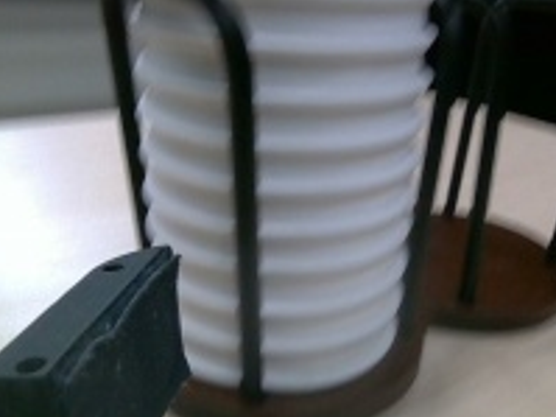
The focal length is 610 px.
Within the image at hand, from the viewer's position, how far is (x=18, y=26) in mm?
1427

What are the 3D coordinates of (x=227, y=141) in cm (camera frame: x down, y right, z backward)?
(-1.7, -1.2, -15.7)

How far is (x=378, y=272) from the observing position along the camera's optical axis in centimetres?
18.6

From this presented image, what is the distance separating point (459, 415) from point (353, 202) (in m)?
0.09

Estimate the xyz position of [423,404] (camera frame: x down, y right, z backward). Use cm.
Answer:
(6.6, 4.9, -19.9)

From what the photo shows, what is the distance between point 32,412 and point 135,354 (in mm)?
19

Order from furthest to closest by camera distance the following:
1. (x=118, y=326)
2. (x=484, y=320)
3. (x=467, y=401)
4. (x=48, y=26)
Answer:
(x=48, y=26), (x=484, y=320), (x=467, y=401), (x=118, y=326)

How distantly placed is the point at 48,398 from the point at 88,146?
409 millimetres

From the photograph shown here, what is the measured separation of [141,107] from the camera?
0.18 meters

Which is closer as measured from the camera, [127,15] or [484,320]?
[127,15]

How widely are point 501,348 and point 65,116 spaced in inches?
57.76

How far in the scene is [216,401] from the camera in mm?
183

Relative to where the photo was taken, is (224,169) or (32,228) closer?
(224,169)

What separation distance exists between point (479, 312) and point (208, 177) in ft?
0.43

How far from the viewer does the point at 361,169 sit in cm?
16.5

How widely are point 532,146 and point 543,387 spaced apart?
349mm

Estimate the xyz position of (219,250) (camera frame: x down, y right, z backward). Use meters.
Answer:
(0.012, -0.016, -0.173)

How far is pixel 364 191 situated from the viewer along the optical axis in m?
0.17

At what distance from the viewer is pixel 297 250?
17.0 cm

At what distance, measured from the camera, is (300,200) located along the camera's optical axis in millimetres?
163

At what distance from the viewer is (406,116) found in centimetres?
17.1

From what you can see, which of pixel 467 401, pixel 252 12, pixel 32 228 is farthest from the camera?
pixel 32 228

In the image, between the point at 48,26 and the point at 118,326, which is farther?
the point at 48,26
